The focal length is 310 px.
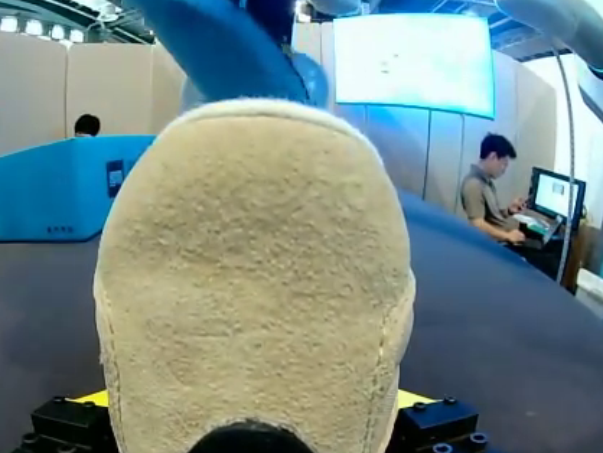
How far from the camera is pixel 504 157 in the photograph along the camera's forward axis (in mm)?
1684

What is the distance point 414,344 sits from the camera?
0.609 feet

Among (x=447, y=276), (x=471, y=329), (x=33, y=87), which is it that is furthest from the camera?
(x=33, y=87)

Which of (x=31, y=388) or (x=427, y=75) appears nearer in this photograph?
(x=31, y=388)

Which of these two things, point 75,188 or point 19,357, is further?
point 75,188

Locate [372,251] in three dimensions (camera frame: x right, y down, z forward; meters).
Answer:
(0.014, 0.005, 0.058)

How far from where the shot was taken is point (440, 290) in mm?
268

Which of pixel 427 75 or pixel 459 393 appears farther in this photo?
pixel 427 75

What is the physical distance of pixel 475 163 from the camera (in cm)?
186.3

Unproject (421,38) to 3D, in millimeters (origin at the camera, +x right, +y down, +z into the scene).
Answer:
(778, -1176, 1523)

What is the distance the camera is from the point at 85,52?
1784 mm

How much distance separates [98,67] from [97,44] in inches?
9.21

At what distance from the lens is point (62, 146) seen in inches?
11.47

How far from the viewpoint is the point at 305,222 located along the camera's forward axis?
0.179 ft

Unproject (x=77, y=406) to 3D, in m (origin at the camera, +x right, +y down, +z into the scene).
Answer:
(-0.059, 0.047, 0.054)

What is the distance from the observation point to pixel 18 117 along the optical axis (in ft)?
4.432

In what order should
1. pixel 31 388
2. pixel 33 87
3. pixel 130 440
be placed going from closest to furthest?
1. pixel 130 440
2. pixel 31 388
3. pixel 33 87

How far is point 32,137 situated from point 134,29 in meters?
3.255

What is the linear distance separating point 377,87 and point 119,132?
6.902 ft

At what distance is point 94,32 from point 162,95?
2821 mm

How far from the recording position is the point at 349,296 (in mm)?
56

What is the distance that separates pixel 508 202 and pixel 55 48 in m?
3.789

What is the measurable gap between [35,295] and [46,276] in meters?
0.043
